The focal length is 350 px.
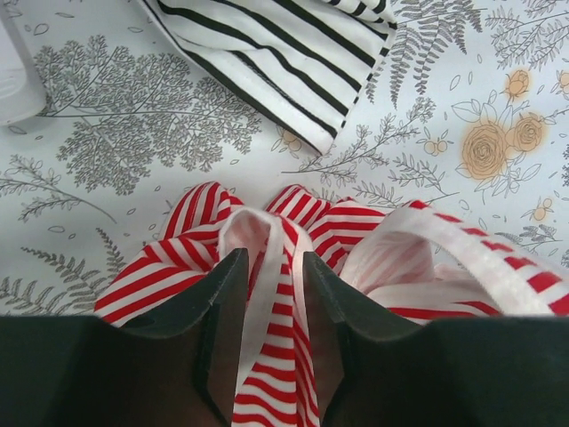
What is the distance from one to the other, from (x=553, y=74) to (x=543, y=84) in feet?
0.038

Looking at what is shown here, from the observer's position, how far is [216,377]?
7.2 cm

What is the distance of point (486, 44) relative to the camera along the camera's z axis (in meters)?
0.251

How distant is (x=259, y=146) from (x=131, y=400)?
19.8cm

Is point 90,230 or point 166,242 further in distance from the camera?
point 90,230

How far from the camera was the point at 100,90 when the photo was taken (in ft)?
0.660

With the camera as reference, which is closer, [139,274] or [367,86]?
[139,274]

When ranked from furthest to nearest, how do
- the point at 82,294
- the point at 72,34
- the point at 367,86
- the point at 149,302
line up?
the point at 367,86 → the point at 82,294 → the point at 72,34 → the point at 149,302

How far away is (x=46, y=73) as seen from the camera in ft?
0.636

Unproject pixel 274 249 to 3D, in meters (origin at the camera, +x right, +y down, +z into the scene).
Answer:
(-0.001, 0.014, 0.152)

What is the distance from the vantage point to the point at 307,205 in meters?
0.219

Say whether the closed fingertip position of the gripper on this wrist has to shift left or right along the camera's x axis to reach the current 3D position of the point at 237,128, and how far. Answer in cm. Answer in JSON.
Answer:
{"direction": "left", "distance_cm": 2.4}

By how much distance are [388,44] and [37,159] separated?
0.749ft

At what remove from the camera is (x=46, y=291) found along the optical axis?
21.0 cm

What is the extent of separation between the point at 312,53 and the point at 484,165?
0.520 feet

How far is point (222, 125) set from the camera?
0.718 ft

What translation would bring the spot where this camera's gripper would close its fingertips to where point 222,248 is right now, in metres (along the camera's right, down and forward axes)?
(-0.025, -0.003, 0.018)

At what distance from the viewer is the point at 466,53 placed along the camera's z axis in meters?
0.249

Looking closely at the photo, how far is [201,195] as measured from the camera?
0.692 feet

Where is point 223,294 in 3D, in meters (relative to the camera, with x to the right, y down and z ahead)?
(-0.014, 0.021, 0.093)

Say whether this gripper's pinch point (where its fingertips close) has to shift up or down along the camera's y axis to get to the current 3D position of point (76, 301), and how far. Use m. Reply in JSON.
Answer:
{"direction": "down", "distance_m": 0.034}

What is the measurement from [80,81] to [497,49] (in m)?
0.284

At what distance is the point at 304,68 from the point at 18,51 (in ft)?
0.504

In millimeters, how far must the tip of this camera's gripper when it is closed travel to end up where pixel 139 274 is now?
73

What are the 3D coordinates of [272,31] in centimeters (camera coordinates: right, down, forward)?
(-0.3, -11.3, 21.1)

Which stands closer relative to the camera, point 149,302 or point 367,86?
point 149,302

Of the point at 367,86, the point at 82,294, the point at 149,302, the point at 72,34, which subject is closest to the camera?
the point at 149,302
